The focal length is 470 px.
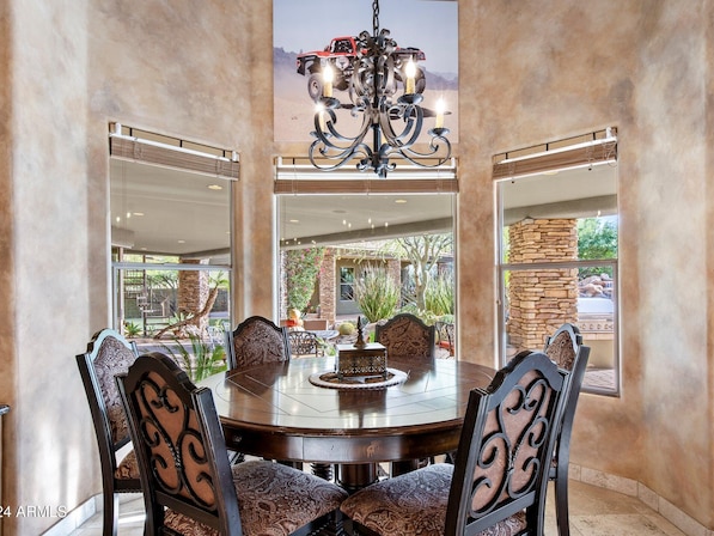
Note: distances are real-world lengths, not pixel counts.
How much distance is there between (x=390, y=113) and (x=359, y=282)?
5.70 feet

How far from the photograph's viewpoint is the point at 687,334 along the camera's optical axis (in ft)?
8.23

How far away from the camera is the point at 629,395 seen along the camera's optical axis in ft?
9.83

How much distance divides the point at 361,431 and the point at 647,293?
7.26 ft

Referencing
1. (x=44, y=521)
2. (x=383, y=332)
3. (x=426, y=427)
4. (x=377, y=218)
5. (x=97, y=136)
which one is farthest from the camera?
(x=377, y=218)

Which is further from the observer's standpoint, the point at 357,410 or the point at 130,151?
the point at 130,151

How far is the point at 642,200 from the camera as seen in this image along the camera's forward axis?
288cm

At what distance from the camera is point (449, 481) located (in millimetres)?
1844

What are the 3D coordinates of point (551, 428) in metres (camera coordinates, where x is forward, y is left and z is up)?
(1.66, -0.70, -0.57)

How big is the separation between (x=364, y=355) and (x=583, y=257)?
194cm

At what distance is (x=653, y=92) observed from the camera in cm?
275

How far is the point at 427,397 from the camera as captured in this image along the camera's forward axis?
198cm

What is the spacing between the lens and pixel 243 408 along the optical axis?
6.03 ft

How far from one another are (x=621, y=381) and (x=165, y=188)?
134 inches

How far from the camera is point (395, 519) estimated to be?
1.62 m

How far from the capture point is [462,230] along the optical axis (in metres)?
3.73

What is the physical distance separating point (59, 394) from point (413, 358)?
79.6 inches

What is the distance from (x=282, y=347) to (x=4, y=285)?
1.56 m

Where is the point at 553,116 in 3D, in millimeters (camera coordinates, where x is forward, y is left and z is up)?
(3278, -1385, 1068)

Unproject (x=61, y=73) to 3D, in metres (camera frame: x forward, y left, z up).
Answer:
(2.57, 1.63, 1.07)

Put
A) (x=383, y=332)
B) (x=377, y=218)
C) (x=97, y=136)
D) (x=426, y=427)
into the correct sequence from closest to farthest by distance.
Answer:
(x=426, y=427)
(x=97, y=136)
(x=383, y=332)
(x=377, y=218)
